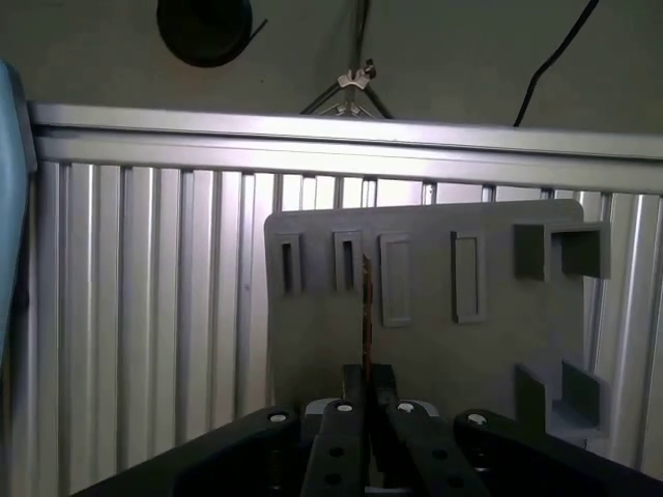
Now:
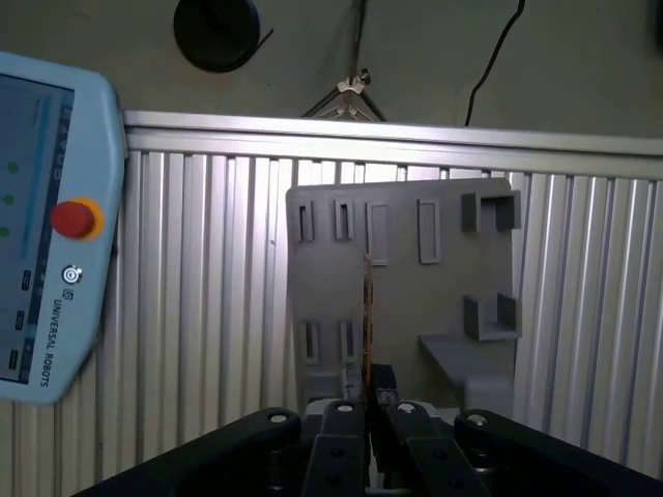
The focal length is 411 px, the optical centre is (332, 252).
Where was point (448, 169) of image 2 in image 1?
[494, 187]
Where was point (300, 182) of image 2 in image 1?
[286, 205]
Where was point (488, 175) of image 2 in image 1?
[550, 196]
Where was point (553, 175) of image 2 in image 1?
[642, 195]
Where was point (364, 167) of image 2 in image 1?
[375, 183]
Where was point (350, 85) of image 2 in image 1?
[353, 79]
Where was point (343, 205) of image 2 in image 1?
[346, 242]
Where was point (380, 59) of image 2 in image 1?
[386, 52]
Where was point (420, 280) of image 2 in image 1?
[454, 344]
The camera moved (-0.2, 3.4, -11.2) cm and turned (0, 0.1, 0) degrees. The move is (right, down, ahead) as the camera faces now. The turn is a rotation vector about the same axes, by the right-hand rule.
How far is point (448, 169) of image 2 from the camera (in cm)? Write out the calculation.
Same point in image 1: (494, 187)
Lens distortion: small
With the camera's turn undone = (494, 187) rotated by (0, -0.1, 0) degrees = (493, 187)
Parallax in x = 493 − 448 = 45 px
Pixels from centre = 493 − 332 = 161 px
Depth = (focal length × move right − pixels from centre × move ahead) / parallax = (411 × (-0.2) − 161 × (-11.2)) / 45 = (-82.2 − (-1803.2)) / 45 = 1721 / 45 = 38.2 cm
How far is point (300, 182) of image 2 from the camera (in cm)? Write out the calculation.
Same point in image 1: (286, 205)
Lens distortion: small
With the camera's turn undone = (286, 205) rotated by (0, -0.1, 0) degrees = (285, 205)
Parallax in y = 205 − 182 = 23 px
Pixels from centre = 205 − 252 = -47 px
Depth = (focal length × move down − pixels from centre × move ahead) / parallax = (411 × 3.4 − (-47) × (-11.2)) / 23 = (1397.4 − 526.4) / 23 = 871 / 23 = 37.9 cm
